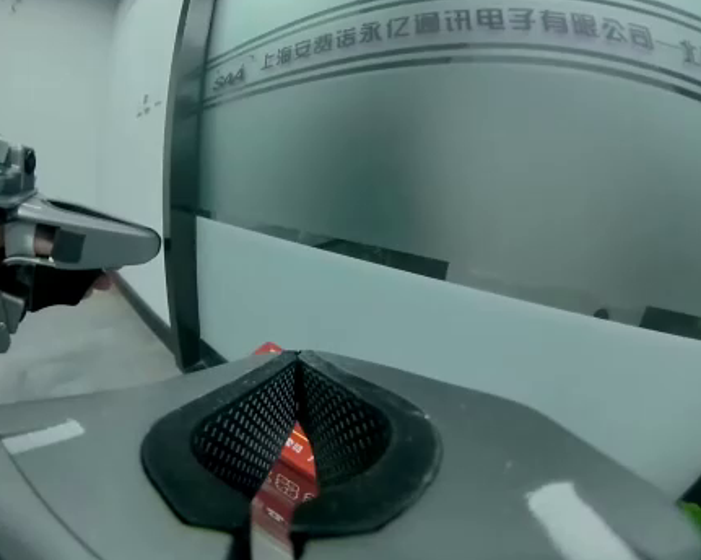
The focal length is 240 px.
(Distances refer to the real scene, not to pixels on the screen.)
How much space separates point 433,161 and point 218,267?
81.0 centimetres

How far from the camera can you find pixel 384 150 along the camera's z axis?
490 millimetres

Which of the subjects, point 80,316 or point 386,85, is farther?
point 80,316

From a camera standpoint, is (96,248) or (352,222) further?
(352,222)

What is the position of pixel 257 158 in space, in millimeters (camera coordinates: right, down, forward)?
(-272, -364, 643)

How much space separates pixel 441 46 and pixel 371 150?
0.273m

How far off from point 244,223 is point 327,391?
0.756m

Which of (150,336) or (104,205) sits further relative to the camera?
(104,205)

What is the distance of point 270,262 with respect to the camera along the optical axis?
0.723m

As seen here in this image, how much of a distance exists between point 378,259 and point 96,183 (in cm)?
293.6

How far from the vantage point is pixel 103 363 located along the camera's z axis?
88.8 centimetres

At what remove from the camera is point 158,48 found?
0.658 metres

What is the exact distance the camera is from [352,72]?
1.500ft

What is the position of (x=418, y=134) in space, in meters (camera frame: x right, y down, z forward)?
(0.151, -0.289, 0.451)

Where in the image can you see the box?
(291, 458)

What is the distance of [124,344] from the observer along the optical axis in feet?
3.488

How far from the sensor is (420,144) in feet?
1.497

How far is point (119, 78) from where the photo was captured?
946mm
